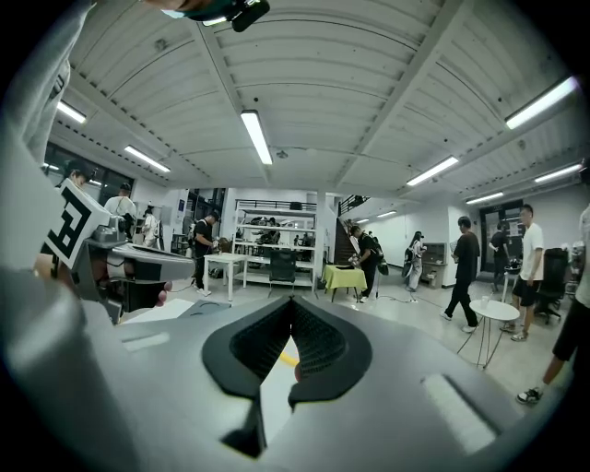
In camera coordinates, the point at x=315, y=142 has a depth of 224 centimetres.
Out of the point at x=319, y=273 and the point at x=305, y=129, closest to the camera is the point at x=305, y=129.
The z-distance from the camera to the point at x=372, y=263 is 255 centimetres.
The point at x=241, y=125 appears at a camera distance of 164 centimetres.
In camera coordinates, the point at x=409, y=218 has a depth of 426 centimetres.
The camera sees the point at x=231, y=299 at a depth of 224 centimetres.
